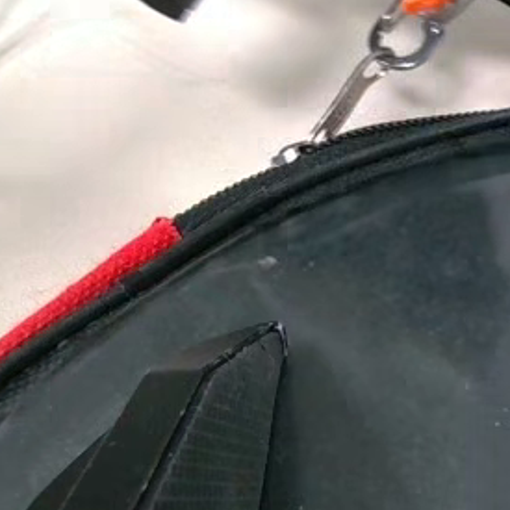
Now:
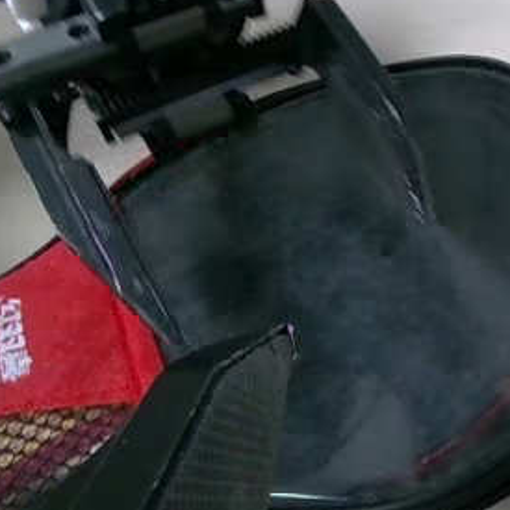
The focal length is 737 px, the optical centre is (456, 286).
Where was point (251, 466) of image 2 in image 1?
on the gripper
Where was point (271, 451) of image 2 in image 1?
on the gripper
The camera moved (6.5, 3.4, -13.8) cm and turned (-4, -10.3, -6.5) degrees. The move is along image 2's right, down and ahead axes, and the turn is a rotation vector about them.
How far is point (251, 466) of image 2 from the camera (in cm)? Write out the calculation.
Match in image 1: it moves with the camera, so can't triangulate
Depth by eye ≈ 8.5 cm
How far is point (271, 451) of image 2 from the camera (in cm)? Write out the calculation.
Match in image 1: it moves with the camera, so can't triangulate
Depth by eye ≈ 9.5 cm
